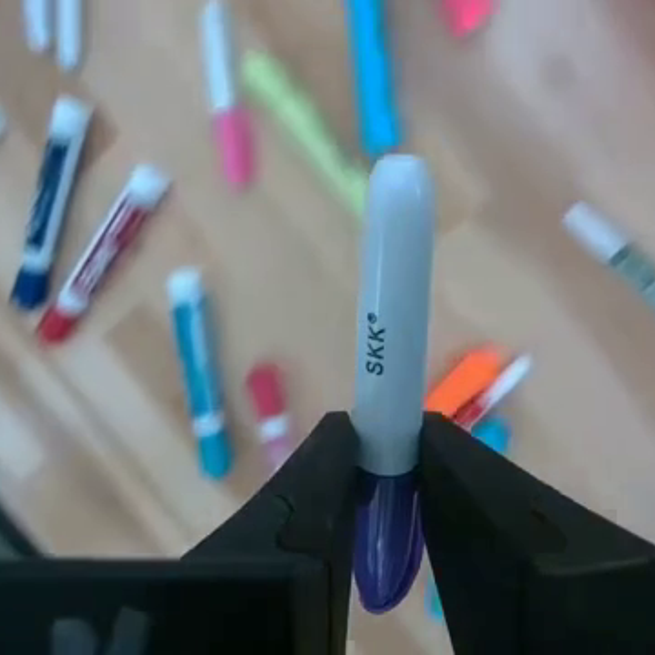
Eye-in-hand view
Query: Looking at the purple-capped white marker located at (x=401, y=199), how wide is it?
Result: 11 mm
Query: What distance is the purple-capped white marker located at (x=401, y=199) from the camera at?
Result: 82 mm
